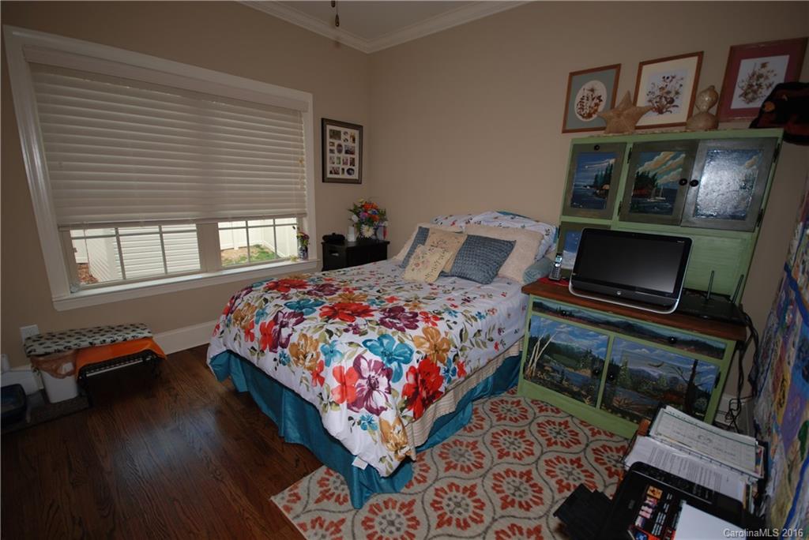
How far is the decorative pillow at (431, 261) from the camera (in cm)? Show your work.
Edges: (437, 247), (419, 282)
True size ~ 29.8 cm
Size in pixels = sqrt((437 - 419)**2 + (282 - 247)**2) = 39 px
Focal length ~ 340 px
Distance = focal length * true size / size in pixels = 340 * 29.8 / 39 = 259.8 cm
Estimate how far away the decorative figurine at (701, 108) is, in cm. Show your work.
Edges: (708, 86), (708, 130)
True size ~ 25.7 cm
Size in pixels = 130 - 86 = 44 px
Distance = focal length * true size / size in pixels = 340 * 25.7 / 44 = 198.6 cm
